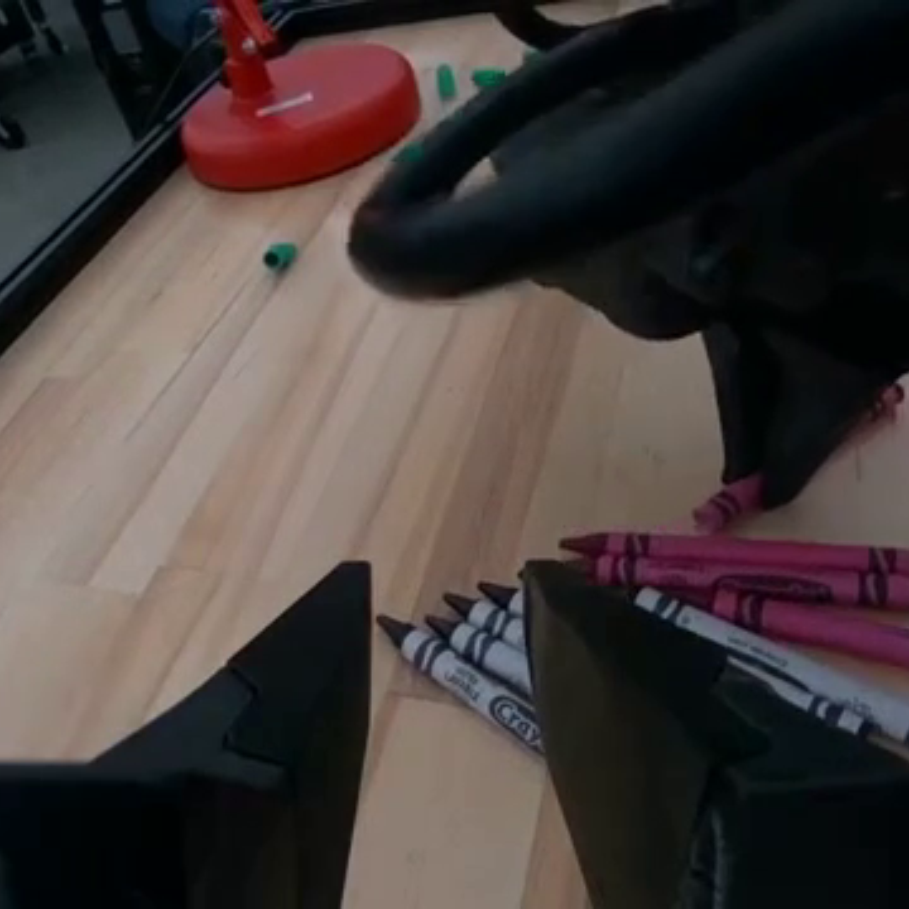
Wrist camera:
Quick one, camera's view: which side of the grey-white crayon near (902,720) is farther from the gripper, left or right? right
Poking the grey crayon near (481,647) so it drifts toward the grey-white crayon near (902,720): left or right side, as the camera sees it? left
